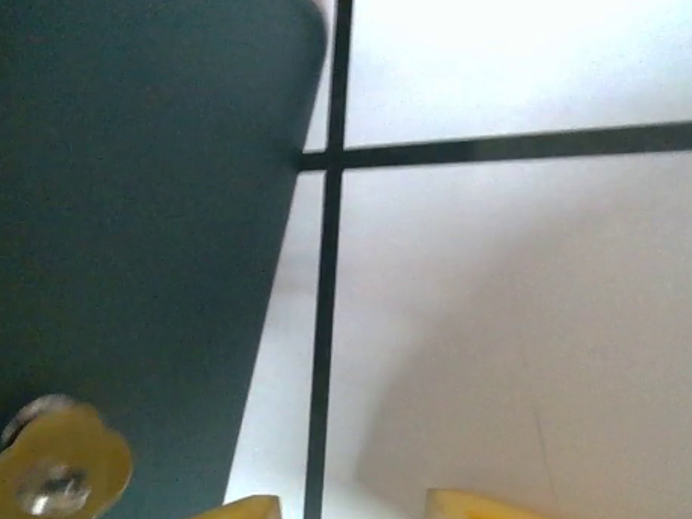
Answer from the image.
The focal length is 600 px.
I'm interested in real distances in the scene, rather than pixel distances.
[INFO] d(the spot at (444, 254), the spot at (566, 488)): 1.6 inches.
[INFO] camera depth of the spot at (566, 488): 3.3 inches.
[INFO] point-to-point distance the spot at (15, 71)–the spot at (57, 471): 1.9 inches.
[INFO] the spot at (408, 491) behind the spot at (89, 458) (depth): 0.9 inches.
[INFO] line length the spot at (597, 221) to the spot at (89, 458): 3.0 inches.
[INFO] viewer distance to the spot at (597, 221): 3.4 inches.
